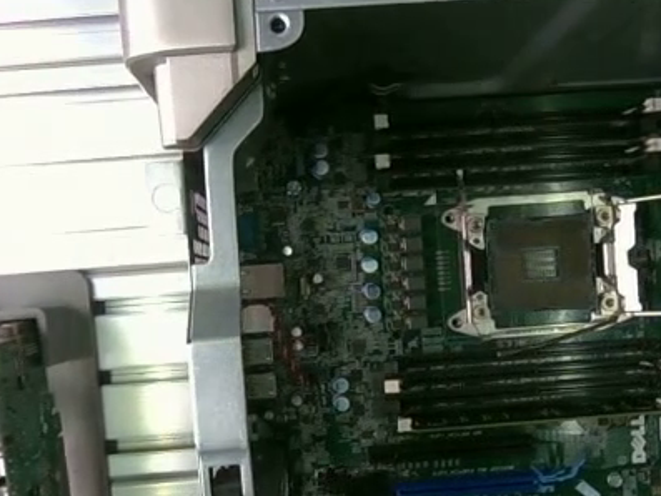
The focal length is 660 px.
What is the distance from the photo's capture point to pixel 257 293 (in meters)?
0.322

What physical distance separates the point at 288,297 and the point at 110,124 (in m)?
0.141

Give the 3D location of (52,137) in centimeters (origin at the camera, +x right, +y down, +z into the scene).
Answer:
(-15.7, -6.2, 37.1)

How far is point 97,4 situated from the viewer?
1.226ft

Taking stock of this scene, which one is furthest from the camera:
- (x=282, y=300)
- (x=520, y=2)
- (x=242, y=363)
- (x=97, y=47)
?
(x=97, y=47)

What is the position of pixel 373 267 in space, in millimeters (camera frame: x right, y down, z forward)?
(23, 10, 346)

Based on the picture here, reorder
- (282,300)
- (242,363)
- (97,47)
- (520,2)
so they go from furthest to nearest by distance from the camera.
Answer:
(97,47)
(282,300)
(520,2)
(242,363)

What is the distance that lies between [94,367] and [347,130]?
19.2cm

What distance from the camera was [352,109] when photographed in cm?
35.6

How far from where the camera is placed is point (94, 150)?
371 millimetres

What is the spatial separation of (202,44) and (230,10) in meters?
0.013

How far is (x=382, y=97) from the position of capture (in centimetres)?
34.6

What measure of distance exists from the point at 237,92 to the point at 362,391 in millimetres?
192

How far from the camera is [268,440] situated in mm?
337

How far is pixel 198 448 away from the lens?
0.653 feet

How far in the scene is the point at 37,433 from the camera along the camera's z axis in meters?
0.310

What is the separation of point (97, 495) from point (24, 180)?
183 millimetres

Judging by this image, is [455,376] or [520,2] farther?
[455,376]

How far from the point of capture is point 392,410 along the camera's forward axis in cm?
33.6

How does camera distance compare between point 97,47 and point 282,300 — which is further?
point 97,47

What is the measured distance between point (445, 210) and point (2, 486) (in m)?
0.258

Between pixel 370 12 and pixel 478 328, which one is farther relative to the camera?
pixel 478 328

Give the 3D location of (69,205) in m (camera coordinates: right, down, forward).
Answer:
(-0.148, -0.024, 0.369)
